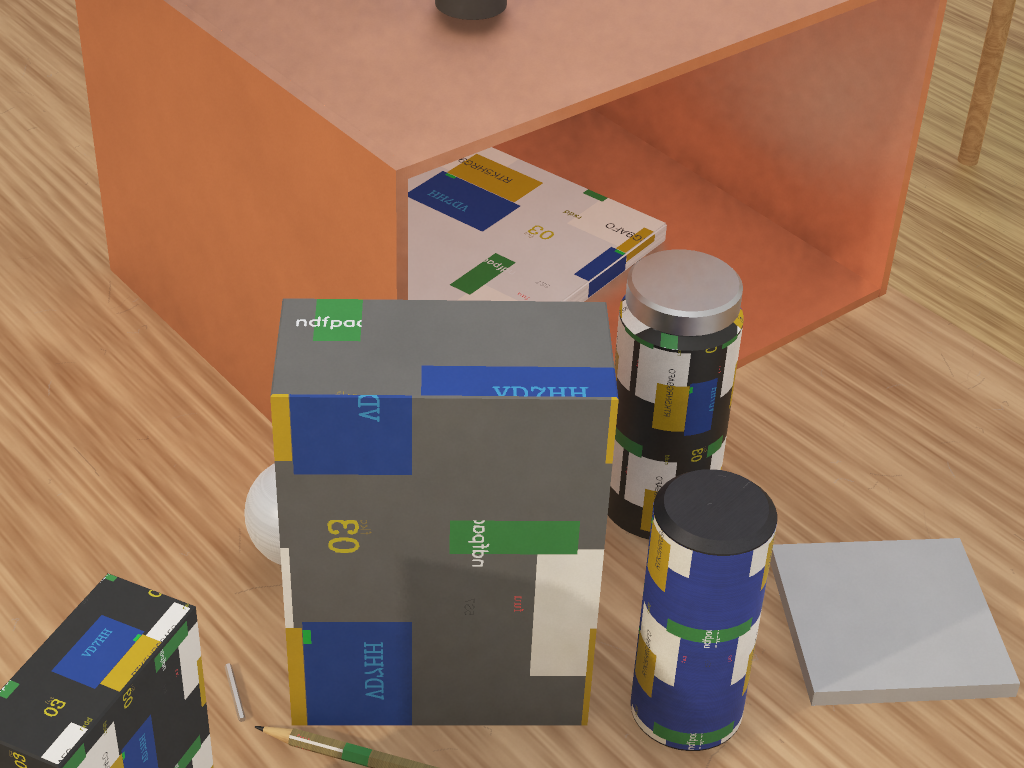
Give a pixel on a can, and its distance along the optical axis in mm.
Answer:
[701, 607], 742 mm

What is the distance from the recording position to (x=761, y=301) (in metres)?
1.078

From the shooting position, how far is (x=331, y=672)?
30.96 inches

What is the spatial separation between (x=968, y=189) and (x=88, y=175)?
1.490 metres

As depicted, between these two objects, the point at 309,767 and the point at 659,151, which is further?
the point at 659,151

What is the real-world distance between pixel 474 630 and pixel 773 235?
1.507 feet

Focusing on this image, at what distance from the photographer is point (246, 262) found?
926 millimetres

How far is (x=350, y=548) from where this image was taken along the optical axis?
0.739 metres

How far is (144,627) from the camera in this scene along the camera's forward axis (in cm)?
62.0

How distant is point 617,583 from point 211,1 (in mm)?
363

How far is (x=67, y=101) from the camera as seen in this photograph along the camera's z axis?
1253 mm

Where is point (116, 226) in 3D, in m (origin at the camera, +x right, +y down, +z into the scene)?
(-0.240, -0.096, 1.055)

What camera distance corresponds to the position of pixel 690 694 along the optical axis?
77.7 centimetres

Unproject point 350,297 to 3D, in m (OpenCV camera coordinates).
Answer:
(-0.079, -0.042, 0.846)

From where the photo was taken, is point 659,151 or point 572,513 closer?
point 572,513

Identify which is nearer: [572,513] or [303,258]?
[572,513]

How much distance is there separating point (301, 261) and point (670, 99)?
0.401 metres

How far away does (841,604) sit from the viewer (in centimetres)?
87.0
